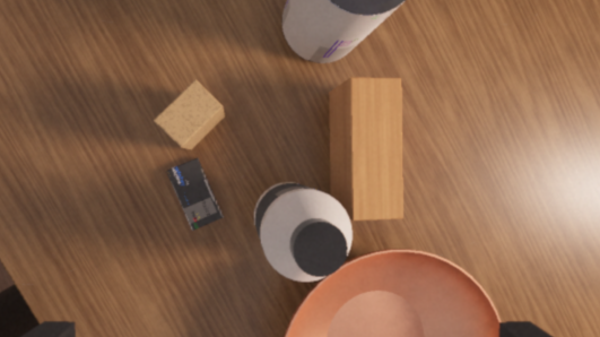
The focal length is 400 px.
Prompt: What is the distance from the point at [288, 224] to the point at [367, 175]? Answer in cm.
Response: approx. 8 centimetres

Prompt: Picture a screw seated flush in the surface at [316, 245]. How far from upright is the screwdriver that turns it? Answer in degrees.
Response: approx. 0 deg

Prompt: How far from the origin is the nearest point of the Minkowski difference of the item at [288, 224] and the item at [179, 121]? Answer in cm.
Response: approx. 7 centimetres

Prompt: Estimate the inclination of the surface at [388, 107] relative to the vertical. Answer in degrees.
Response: approx. 90 deg

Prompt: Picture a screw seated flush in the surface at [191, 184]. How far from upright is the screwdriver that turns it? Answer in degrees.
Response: approx. 0 deg

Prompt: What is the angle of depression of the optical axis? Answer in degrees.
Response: approx. 80 deg

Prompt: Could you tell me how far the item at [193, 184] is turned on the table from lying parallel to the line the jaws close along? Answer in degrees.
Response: approx. 67 deg

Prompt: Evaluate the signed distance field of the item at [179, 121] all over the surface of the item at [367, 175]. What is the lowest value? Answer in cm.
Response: approx. 9 centimetres

